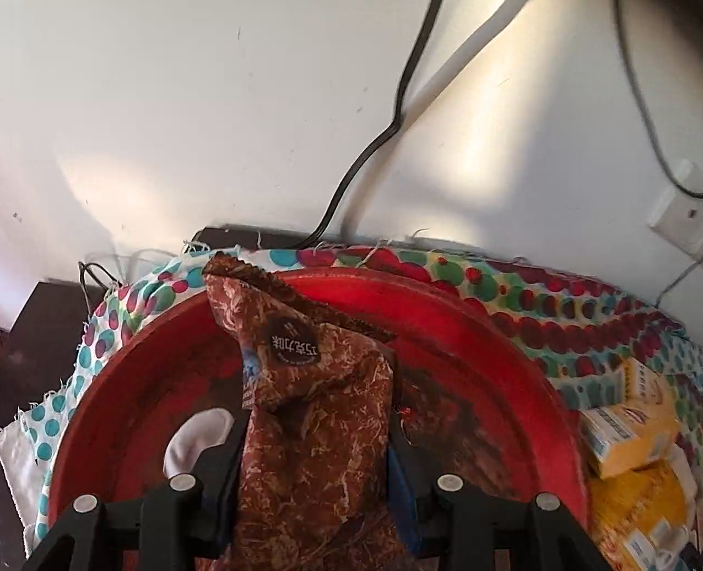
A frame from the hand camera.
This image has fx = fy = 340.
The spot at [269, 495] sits 7.3 cm from the camera.
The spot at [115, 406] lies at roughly 15.7 cm from the camera.
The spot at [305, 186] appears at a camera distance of 26.6 cm.
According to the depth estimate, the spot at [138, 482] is 14.7 cm from the camera.
